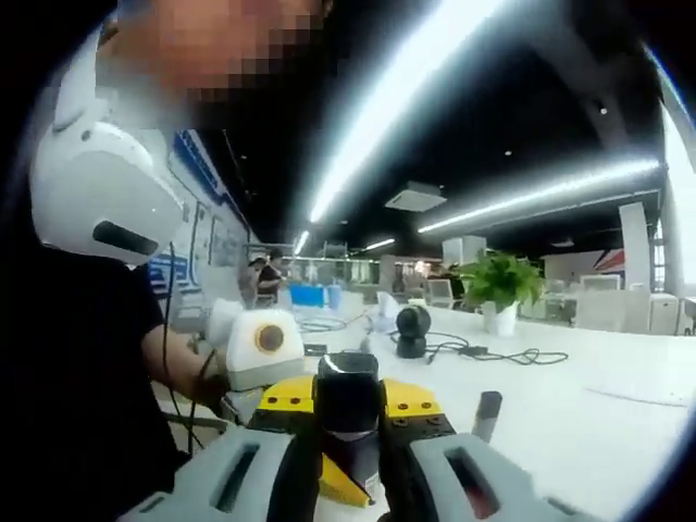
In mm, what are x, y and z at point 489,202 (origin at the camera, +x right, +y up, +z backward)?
(2391, 1186, -3599)

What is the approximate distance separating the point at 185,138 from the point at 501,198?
4571mm

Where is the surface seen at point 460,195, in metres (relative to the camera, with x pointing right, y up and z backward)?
(1.791, 1.279, -3.640)

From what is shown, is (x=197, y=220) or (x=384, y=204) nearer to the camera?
(x=197, y=220)

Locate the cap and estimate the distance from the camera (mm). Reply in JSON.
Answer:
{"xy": [346, 394], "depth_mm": 91}

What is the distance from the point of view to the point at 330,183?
3.48 m

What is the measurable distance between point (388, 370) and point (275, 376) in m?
0.36

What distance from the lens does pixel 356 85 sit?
5.171 ft

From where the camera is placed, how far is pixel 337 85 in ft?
5.21

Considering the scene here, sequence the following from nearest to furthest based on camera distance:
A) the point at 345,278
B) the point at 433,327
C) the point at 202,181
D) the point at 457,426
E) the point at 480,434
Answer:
the point at 480,434 → the point at 457,426 → the point at 433,327 → the point at 202,181 → the point at 345,278

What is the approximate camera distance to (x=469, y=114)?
5.872 feet

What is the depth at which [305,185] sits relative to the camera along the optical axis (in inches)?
144.98

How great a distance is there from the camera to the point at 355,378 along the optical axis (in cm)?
9.2

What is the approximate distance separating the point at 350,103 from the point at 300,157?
123.4cm

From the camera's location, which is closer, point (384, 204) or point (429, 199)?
point (429, 199)

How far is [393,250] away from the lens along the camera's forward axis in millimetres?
5396

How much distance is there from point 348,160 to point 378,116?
0.93 m

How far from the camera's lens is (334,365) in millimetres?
97
